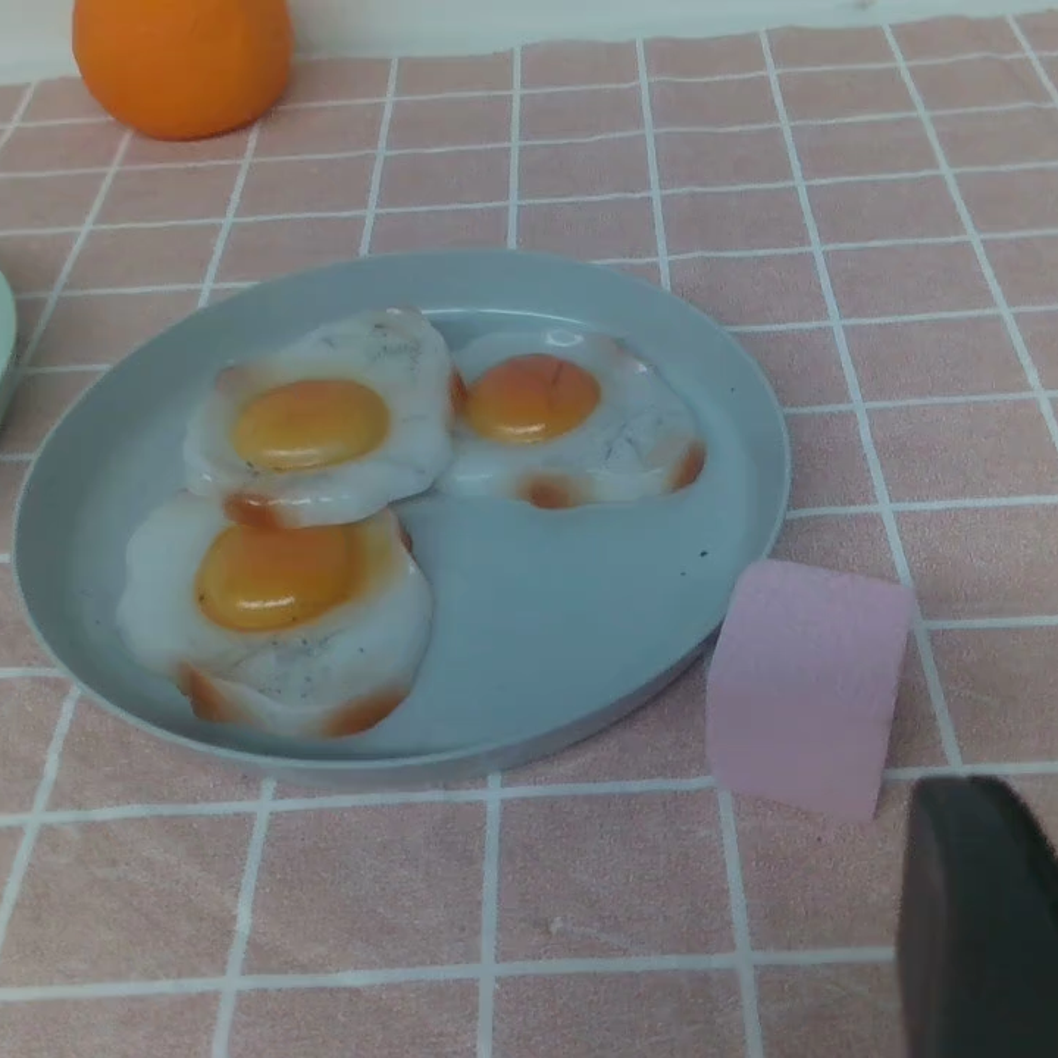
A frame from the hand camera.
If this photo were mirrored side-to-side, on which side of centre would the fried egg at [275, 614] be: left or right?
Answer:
right
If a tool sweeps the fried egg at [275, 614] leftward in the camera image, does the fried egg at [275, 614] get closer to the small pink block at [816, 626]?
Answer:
no
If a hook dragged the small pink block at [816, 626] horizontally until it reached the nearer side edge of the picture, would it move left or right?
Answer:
right
